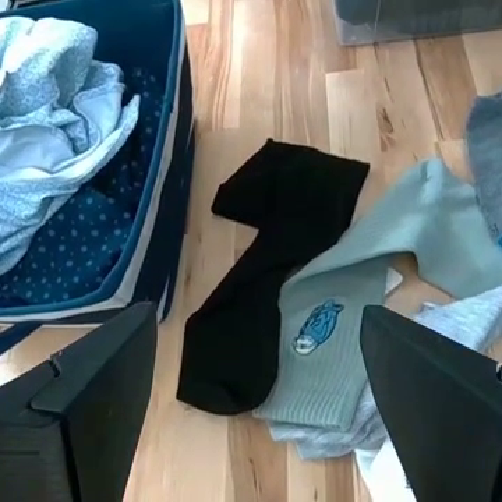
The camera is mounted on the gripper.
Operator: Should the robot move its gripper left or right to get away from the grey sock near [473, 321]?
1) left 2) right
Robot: 1
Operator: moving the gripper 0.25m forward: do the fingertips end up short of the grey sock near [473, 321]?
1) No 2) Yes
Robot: 1
